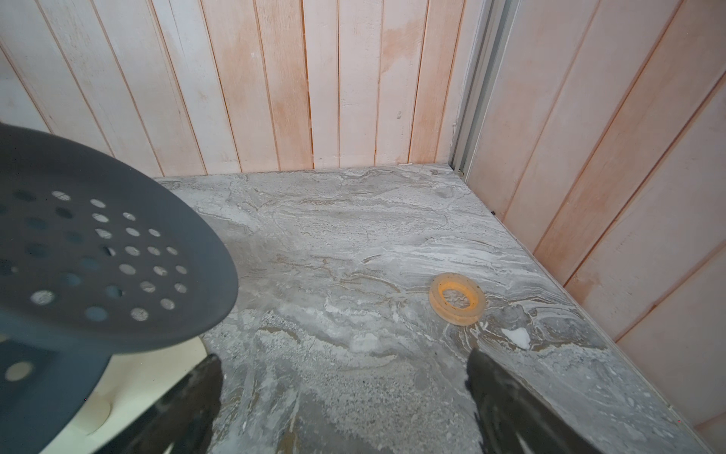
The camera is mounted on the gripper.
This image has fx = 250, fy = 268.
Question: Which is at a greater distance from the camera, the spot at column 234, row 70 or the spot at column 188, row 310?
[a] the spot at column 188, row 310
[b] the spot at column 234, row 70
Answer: b

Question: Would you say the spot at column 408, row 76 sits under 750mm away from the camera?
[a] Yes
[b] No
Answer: a

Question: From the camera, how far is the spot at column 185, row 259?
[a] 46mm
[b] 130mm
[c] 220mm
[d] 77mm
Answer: b

